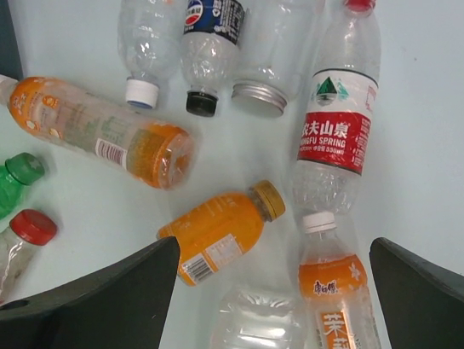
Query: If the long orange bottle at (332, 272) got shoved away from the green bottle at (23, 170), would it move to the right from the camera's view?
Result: yes
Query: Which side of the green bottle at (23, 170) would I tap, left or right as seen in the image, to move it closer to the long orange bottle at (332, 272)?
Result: left
